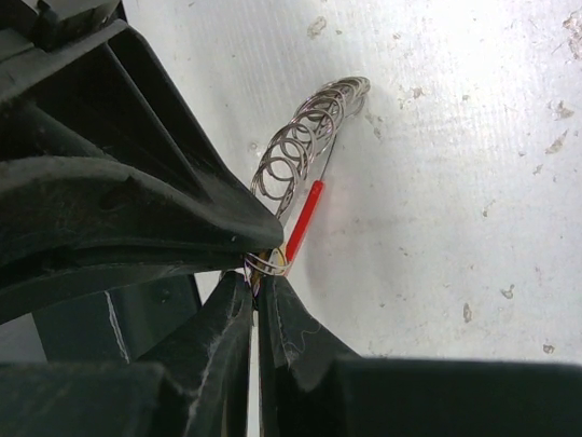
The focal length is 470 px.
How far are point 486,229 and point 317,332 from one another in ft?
0.612

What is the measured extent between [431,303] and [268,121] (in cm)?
13.7

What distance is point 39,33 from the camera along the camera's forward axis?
0.267ft

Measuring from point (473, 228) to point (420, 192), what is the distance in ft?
0.109

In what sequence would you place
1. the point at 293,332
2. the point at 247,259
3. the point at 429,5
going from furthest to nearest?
the point at 429,5
the point at 247,259
the point at 293,332

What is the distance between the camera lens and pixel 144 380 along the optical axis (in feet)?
0.124

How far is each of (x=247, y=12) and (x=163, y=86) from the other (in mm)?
146

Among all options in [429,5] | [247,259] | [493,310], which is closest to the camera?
[247,259]

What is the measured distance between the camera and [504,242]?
0.822 ft

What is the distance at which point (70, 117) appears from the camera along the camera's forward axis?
10.6 cm

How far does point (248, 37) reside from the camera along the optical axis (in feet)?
0.846

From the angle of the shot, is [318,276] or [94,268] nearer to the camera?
[94,268]

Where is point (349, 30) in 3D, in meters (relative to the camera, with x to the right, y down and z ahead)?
(0.030, -0.097, 0.246)

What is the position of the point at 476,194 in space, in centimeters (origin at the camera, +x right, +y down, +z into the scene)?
(9.6, -1.2, 24.9)

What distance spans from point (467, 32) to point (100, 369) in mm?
246

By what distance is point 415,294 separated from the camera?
0.875ft

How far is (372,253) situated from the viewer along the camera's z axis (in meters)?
0.267

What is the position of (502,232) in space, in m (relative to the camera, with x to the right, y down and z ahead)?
(0.110, 0.007, 0.250)

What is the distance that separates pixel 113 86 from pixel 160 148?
0.060ft

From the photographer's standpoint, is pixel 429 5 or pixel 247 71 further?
pixel 247 71

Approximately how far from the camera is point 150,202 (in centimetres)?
9.4

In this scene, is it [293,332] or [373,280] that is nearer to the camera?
[293,332]

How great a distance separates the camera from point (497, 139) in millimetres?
241
